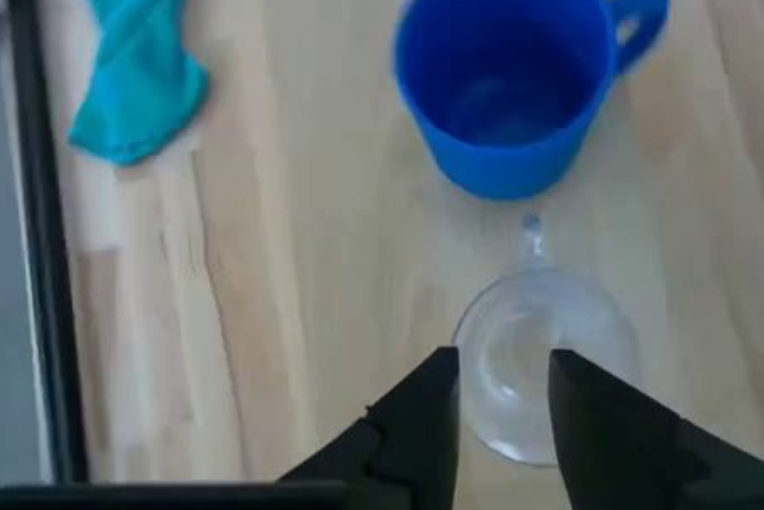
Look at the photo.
Moving forward 7.6 centimeters, would the gripper's fingertips go farther than the blue mug at <511, 58>?
A: Yes B: No
B
To reach the blue mug at <511, 58>, does the handle at <640, 2> need to go left or right, judging by the image?
A: left B: right
A
Suppose the gripper extends 37 centimeters forward. Do the fingertips end up beyond the point level with the handle at <640, 2>?
A: No B: Yes
B
In which vertical direction, as seen in the image, should the gripper move to get closer to the handle at <640, 2>?
A: down B: up
B
